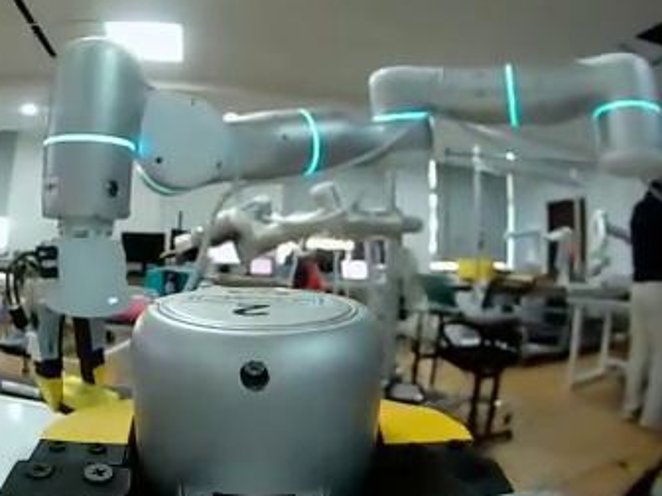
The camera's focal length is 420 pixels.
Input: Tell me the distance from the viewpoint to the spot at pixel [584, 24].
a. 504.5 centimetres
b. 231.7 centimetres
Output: b
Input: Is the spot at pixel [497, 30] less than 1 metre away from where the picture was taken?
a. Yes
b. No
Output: b
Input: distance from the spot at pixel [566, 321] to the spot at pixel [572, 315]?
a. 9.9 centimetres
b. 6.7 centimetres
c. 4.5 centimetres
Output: a
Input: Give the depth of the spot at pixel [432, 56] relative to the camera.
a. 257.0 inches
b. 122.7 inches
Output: b
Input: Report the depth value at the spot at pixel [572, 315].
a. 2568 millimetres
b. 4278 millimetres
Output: b
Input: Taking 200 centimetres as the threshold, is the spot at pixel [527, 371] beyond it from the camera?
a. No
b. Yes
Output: b
